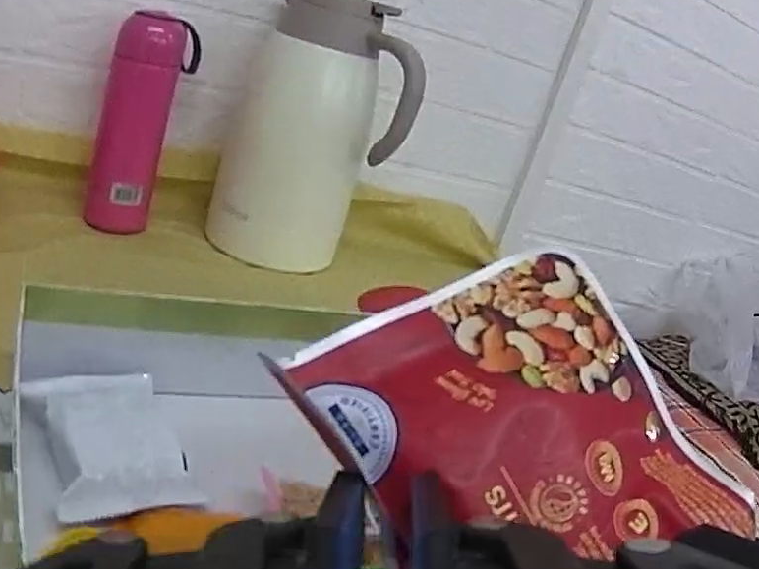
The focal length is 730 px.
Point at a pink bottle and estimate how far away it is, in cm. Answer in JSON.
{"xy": [151, 43], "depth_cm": 56.6}
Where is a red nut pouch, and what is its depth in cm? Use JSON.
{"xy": [506, 381], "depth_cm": 17.8}
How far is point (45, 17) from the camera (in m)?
0.57
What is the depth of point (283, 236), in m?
0.66
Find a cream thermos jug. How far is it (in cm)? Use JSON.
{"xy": [294, 154], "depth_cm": 63.0}
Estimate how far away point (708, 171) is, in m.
1.02
